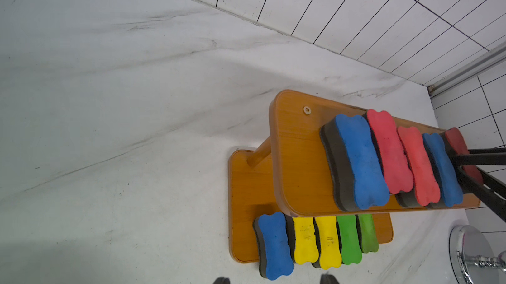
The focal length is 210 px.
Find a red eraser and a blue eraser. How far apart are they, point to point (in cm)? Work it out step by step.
Red eraser: at (395, 166), depth ≈ 17.5 cm
Blue eraser: at (451, 193), depth ≈ 20.4 cm
Difference across the image ≈ 7.6 cm
Depth difference = 20.4 − 17.5 = 2.9 cm
Total distance = √(difference across the image² + depth difference²) = √(7.6² + 2.9²) = 8.1 cm
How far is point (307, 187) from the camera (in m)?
0.155
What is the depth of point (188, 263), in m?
0.232
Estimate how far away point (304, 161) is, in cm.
16.1
